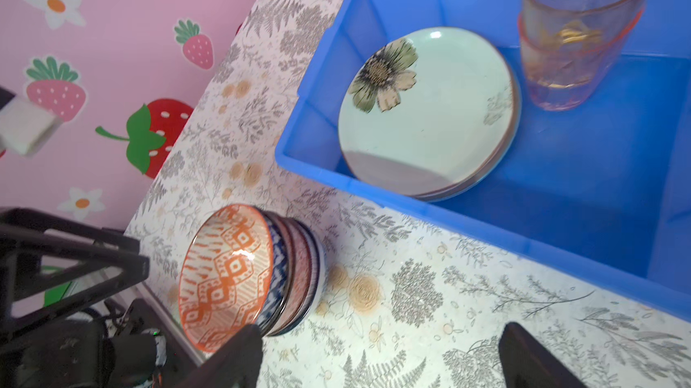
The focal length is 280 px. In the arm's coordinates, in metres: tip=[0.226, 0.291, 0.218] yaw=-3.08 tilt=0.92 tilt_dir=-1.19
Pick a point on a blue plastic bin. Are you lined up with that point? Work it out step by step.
Blue plastic bin: pixel (629, 192)
Going straight down, the gripper lands at: (457, 315)
Offset right in the picture: about 0.161 m
Offset up in the picture: about 0.094 m
Picture right, in the arm's axes = (cos(yaw), sin(yaw)) = (cos(-3.08), sin(-3.08)) = (-0.998, -0.062)
Picture up, in the arm's axes = (-sin(yaw), cos(yaw)) = (0.062, -0.998)
Move = offset right * picture right + offset up * picture up = 0.161 * (-0.998, -0.062) + 0.094 * (0.062, -0.998) = (-0.155, -0.104) m
Goal = tip + move = (0.226, 0.291) + (-0.155, -0.104) = (0.071, 0.187) m
Length of the move = sqrt((-0.155)^2 + (-0.104)^2) = 0.187 m
Lined up (within 0.02 m)? 0.187 >= 0.02, so no
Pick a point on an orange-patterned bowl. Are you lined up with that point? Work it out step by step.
Orange-patterned bowl: pixel (228, 262)
Going straight down, the gripper lands at: (457, 315)
Offset right in the picture: about -0.223 m
Offset up in the picture: about 0.052 m
Picture right, in the arm's axes = (cos(yaw), sin(yaw)) = (cos(-3.08), sin(-3.08)) = (-0.998, -0.062)
Picture up, in the arm's axes = (-sin(yaw), cos(yaw)) = (0.062, -0.998)
Move = offset right * picture right + offset up * picture up = -0.223 * (-0.998, -0.062) + 0.052 * (0.062, -0.998) = (0.226, -0.038) m
Goal = tip + move = (0.226, 0.291) + (0.226, -0.038) = (0.452, 0.253) m
Length of the move = sqrt(0.226^2 + (-0.038)^2) = 0.229 m
Lined up (within 0.02 m)? 0.229 >= 0.02, so no
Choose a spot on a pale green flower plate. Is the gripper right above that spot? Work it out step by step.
Pale green flower plate: pixel (430, 109)
Going straight down, the gripper lands at: (457, 315)
Offset right in the picture: about -0.002 m
Offset up in the picture: about 0.205 m
Picture right, in the arm's axes = (cos(yaw), sin(yaw)) = (cos(-3.08), sin(-3.08)) = (-0.998, -0.062)
Picture up, in the arm's axes = (-sin(yaw), cos(yaw)) = (0.062, -0.998)
Move = offset right * picture right + offset up * picture up = -0.002 * (-0.998, -0.062) + 0.205 * (0.062, -0.998) = (0.015, -0.204) m
Goal = tip + move = (0.226, 0.291) + (0.015, -0.204) = (0.241, 0.087) m
Length of the move = sqrt(0.015^2 + (-0.204)^2) = 0.205 m
Lined up (within 0.02 m)? 0.205 >= 0.02, so no
